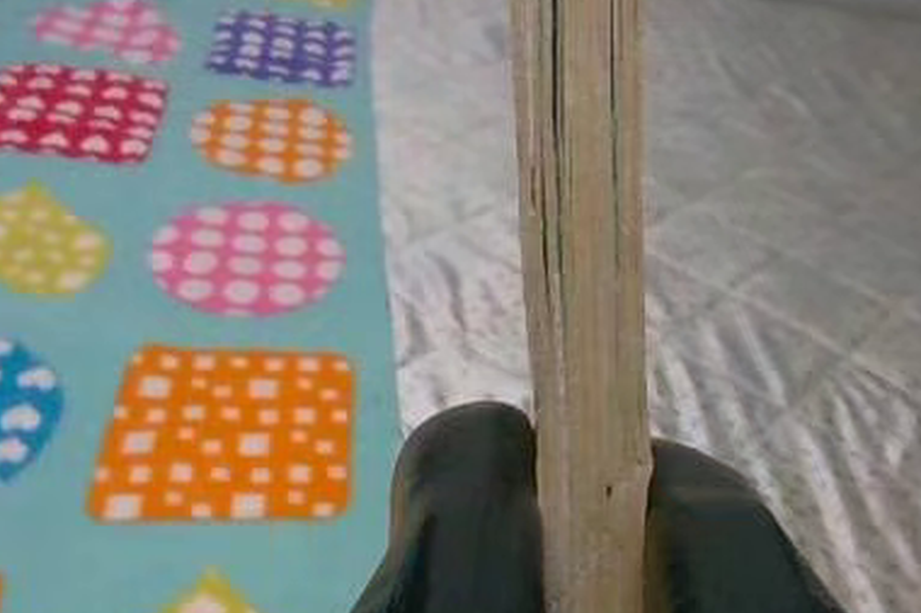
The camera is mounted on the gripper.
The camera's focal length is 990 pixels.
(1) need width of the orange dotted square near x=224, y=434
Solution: 0.131m
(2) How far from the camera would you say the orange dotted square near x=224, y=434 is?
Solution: 0.546m
